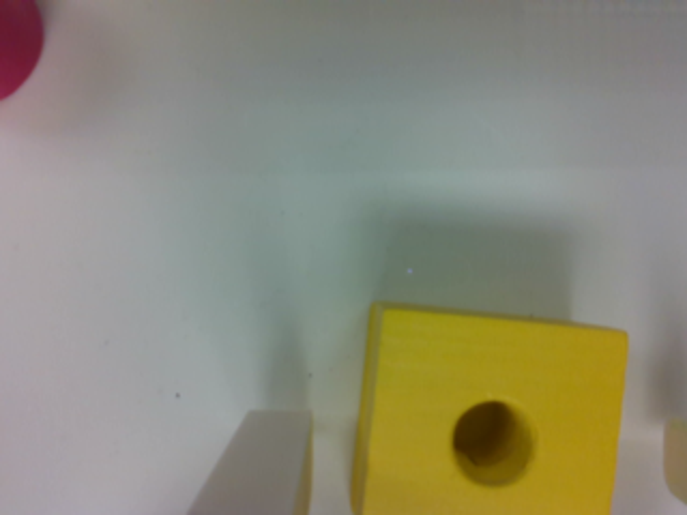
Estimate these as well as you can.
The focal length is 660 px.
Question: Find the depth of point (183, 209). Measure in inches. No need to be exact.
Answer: 6

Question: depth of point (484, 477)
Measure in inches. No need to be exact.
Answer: 5

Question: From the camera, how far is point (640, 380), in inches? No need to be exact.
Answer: 6

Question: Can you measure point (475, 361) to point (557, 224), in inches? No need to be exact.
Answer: 2

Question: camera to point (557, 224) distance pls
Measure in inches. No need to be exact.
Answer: 6

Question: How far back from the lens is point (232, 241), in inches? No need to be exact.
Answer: 6

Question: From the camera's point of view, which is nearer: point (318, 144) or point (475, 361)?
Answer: point (475, 361)

